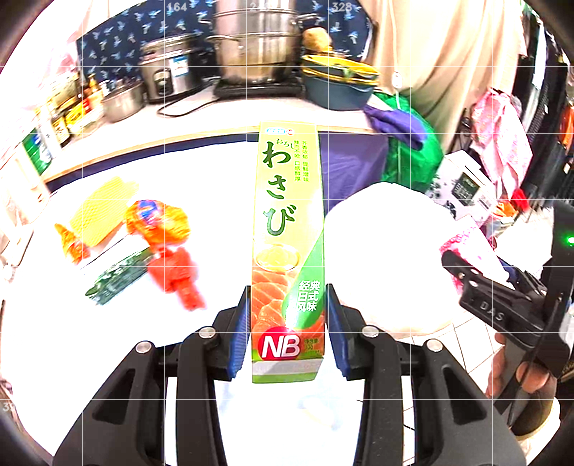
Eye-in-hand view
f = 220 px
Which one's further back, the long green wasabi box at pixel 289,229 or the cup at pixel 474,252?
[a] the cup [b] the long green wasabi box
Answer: [a] the cup
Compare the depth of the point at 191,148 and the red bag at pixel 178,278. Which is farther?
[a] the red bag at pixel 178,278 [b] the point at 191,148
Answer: [b] the point at 191,148
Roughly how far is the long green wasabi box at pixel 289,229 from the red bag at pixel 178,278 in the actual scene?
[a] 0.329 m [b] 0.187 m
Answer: [b] 0.187 m
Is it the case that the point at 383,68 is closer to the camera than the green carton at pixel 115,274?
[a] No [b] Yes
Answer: [a] No
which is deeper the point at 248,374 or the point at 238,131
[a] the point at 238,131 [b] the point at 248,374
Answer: [a] the point at 238,131
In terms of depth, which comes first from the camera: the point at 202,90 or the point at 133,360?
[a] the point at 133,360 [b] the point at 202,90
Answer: [a] the point at 133,360
